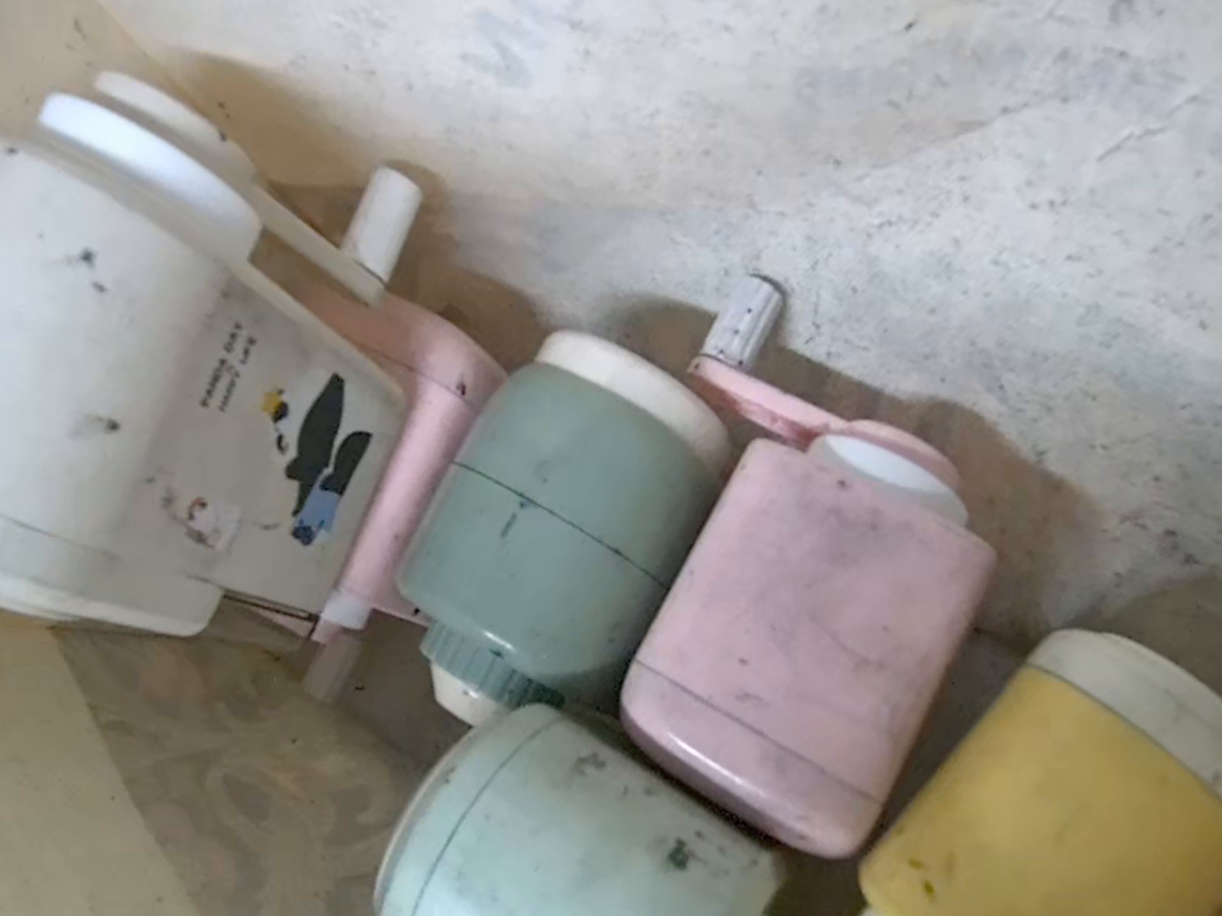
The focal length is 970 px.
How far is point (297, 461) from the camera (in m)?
0.225
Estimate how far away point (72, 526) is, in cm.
18.2
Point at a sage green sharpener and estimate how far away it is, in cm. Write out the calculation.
Location: (583, 484)
Endpoints: (465, 718), (643, 361)
Size in the image = √((643 - 465)² + (718 - 361)²) = 399 px
True size ≈ 8.5 cm
Distance from the camera = focal length × true size / size in the image = 970 × 8.5 / 399 = 20.7 cm
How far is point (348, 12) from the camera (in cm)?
18.5
